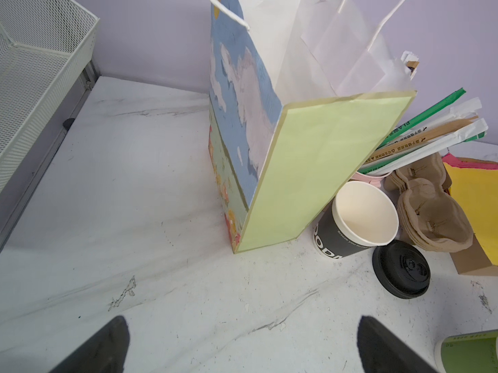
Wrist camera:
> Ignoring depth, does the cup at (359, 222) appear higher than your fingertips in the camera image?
Yes.
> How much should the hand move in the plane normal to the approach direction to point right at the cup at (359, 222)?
Go 0.176 m right and 0.097 m down.
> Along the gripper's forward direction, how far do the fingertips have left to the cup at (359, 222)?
Estimated 0.233 m.
